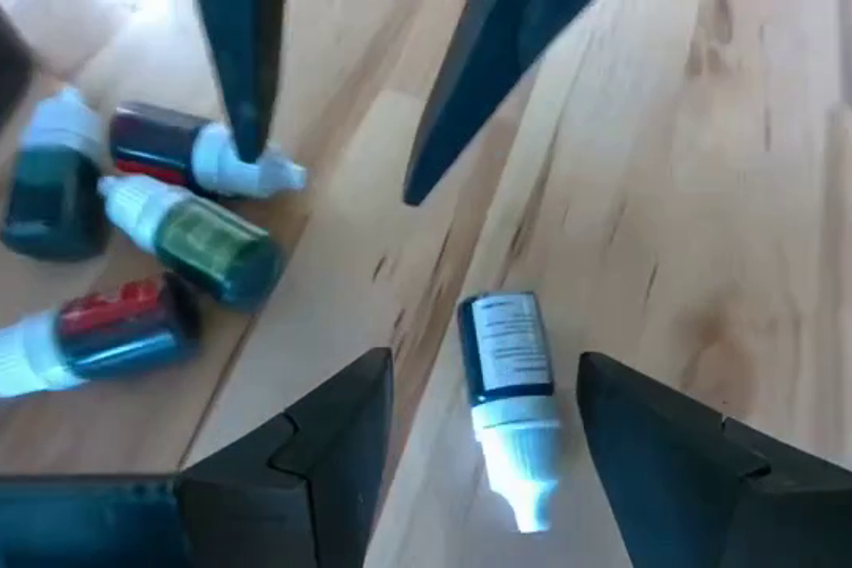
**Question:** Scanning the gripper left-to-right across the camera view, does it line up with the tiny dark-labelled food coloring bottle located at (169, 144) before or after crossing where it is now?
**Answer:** before

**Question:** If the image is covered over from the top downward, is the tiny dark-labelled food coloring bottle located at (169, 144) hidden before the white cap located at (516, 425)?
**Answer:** yes

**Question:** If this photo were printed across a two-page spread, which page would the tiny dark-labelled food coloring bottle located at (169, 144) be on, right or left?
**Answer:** left

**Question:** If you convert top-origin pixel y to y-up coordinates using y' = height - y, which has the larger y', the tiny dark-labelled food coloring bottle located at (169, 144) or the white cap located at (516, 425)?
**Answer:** the tiny dark-labelled food coloring bottle

